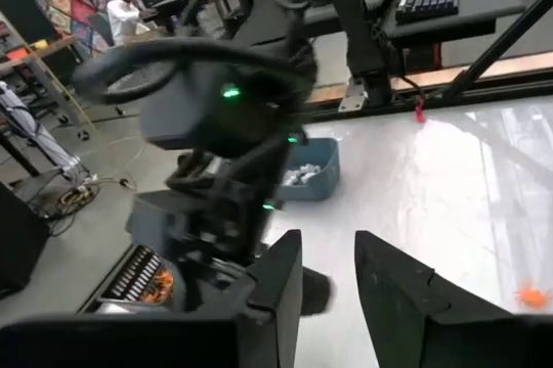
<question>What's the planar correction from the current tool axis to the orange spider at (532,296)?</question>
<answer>218 mm right, then 156 mm down</answer>
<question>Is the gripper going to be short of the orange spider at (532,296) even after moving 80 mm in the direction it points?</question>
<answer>yes</answer>
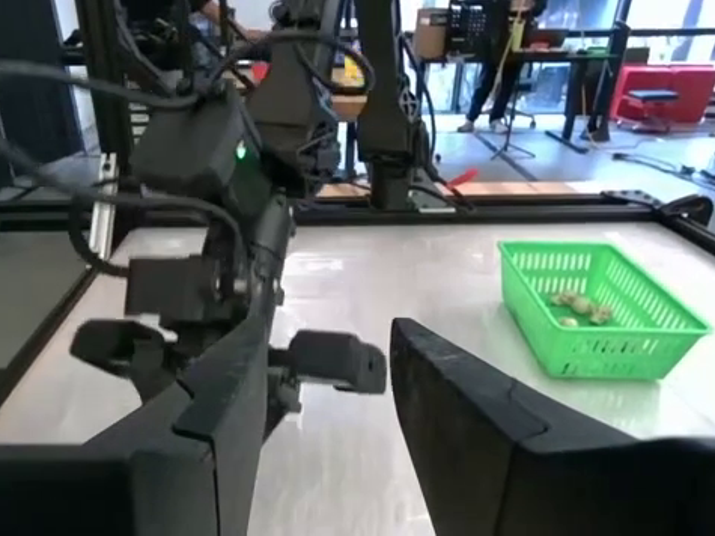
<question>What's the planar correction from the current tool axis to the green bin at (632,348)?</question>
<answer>241 mm right, then 130 mm down</answer>
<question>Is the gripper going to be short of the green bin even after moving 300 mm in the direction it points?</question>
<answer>no</answer>
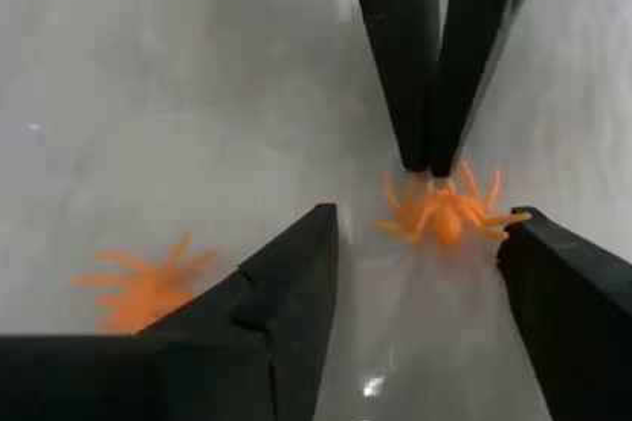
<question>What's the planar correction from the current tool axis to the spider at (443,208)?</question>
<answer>1 mm right, then 10 mm up</answer>
